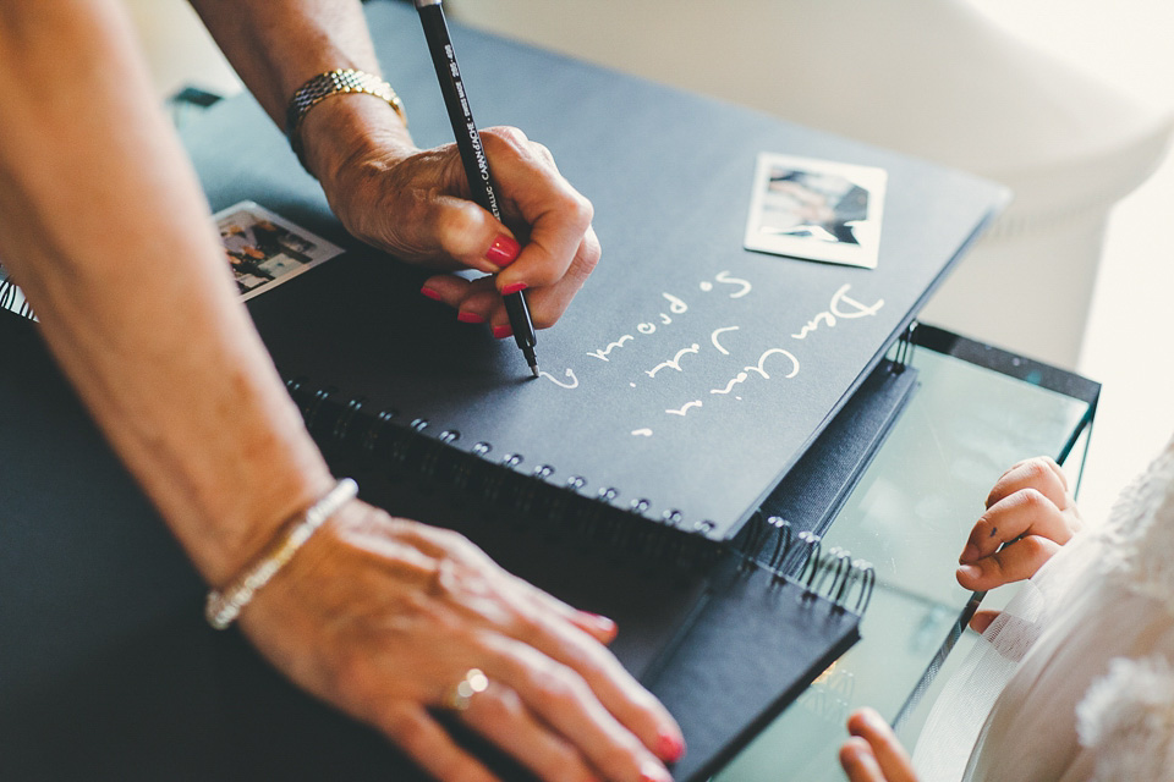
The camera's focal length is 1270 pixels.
Query: Need depth of the photograph with white border located at 816,210 from the camera.
Result: About 55.5 cm
Query: is the photograph with white border located at 816,210 thinner than 2 cm across
Result: No
Query: Can you estimate how long the silver bangle is?
Result: About 5.9 cm
Query: What's the depth of the silver bangle in this frame?
Result: About 37.0 cm
